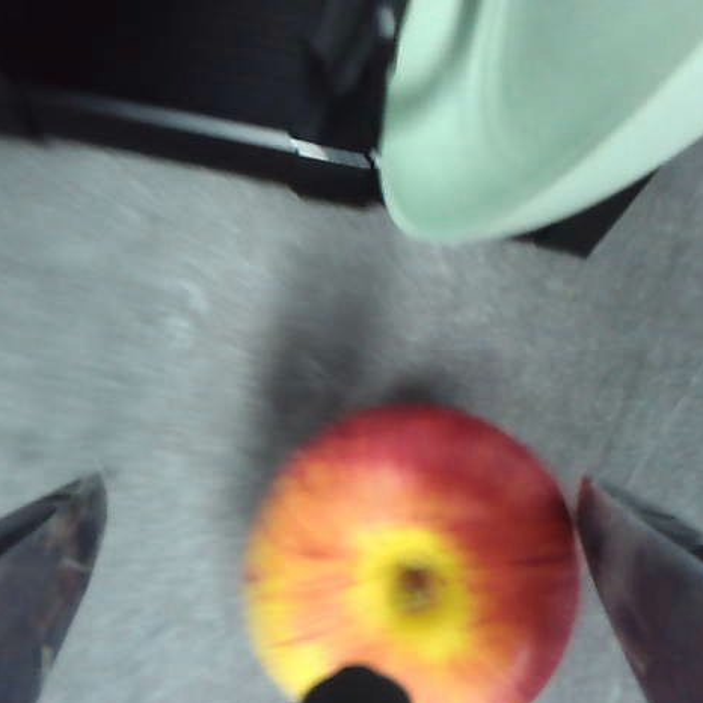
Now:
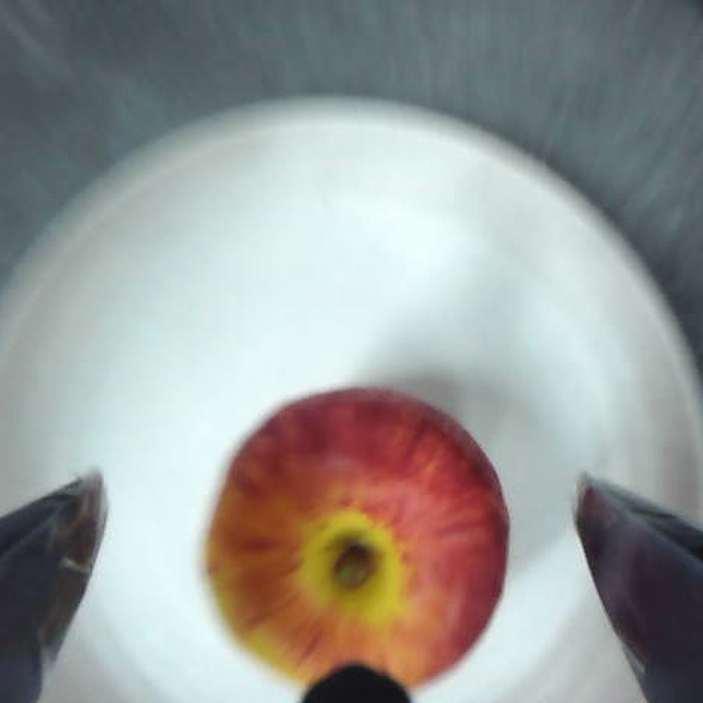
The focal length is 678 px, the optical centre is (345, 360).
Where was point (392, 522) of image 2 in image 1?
moved
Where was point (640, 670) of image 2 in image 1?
on the gripper
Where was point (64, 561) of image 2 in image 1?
on the gripper
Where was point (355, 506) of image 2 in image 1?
moved
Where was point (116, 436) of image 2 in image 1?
out of view
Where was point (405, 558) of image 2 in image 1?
moved
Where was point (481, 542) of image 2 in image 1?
moved
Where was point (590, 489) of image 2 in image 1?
on the gripper
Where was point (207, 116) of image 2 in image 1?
out of view
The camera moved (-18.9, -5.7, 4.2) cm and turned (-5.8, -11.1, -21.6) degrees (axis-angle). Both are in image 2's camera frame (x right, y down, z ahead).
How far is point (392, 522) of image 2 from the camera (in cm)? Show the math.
In image 1: it moved, so can't triangulate
Depth by eye ≈ 13.1 cm
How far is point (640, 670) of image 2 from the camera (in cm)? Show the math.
In image 1: it moves with the camera, so can't triangulate
Depth by eye ≈ 11.3 cm
